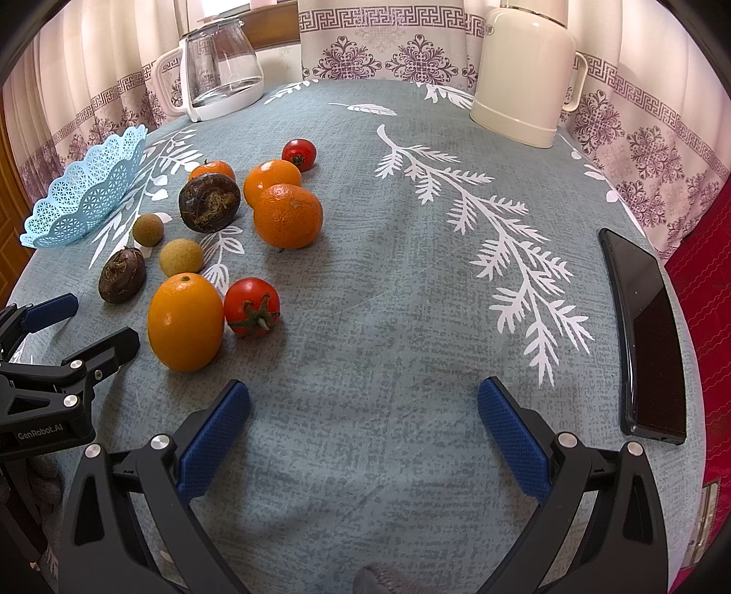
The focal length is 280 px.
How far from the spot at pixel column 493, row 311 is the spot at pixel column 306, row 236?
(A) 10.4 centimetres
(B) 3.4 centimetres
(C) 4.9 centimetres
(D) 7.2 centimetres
(A)

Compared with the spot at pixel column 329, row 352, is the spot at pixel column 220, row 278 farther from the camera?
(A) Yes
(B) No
(A)

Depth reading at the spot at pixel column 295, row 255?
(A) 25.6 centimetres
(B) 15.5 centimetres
(B)

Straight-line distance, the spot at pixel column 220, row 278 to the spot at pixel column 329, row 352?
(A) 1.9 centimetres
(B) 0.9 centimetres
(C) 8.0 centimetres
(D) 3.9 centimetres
(C)

